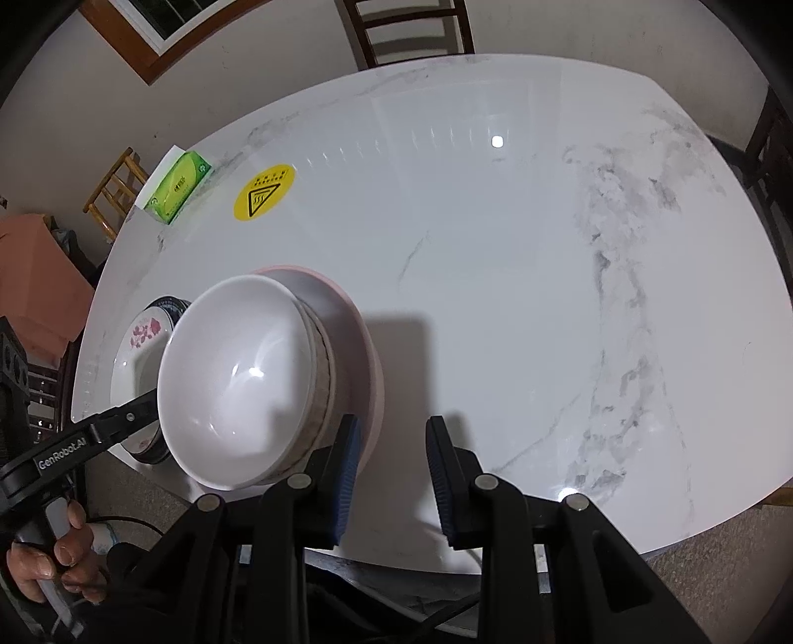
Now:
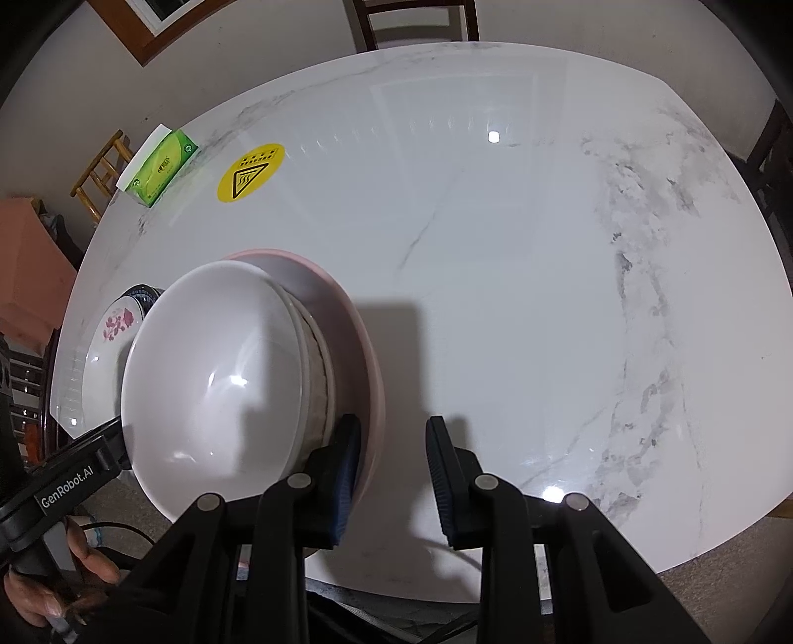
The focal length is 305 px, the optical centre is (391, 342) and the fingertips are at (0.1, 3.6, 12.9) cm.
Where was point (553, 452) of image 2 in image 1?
[536, 433]
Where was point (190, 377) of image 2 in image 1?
[216, 371]
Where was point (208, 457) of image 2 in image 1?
[231, 436]
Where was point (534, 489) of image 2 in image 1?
[519, 468]
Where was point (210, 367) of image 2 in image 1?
[233, 363]
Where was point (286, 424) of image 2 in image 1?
[296, 411]
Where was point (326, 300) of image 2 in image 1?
[336, 309]
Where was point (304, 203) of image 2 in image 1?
[315, 221]
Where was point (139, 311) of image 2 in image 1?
[167, 319]
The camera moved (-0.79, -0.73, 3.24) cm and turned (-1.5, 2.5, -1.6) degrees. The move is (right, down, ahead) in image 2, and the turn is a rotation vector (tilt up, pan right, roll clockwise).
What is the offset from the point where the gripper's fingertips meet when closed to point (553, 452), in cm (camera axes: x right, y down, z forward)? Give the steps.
Same point in image 1: (536, 433)
Lens distortion: too large to triangulate
Estimated depth ~ 15.3 cm
Right of the camera ~ 9.5 cm
Down from the camera ~ 6.4 cm
Offset = (right, down, depth) - fingertips = (9.5, 6.4, 15.3) - (0.1, 3.6, 12.9) = (9.4, 2.8, 2.4) cm
Would closing now pinch that exact spot? no
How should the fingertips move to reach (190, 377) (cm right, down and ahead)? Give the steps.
Same point in image 1: (216, 371)
Lens distortion: too large to triangulate
Estimated depth ~ 14.3 cm
Right of the camera ~ -11.2 cm
Down from the camera ~ 1.9 cm
Offset = (right, down, depth) - fingertips = (-11.2, 1.9, 14.3) - (0.1, 3.6, 12.9) = (-11.3, -1.7, 1.4) cm
Would closing now pinch that exact spot? no
